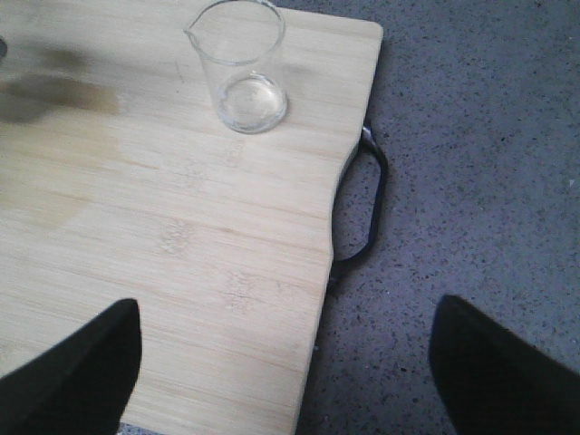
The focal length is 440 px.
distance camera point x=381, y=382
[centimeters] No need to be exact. ~22 centimeters
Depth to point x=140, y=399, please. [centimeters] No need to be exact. ~20 centimeters
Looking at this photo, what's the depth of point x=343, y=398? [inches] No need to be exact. ~8 inches
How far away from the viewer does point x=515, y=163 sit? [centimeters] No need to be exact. ~28 centimeters
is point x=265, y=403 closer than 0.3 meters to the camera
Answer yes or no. yes
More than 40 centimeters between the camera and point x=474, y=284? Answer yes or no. no
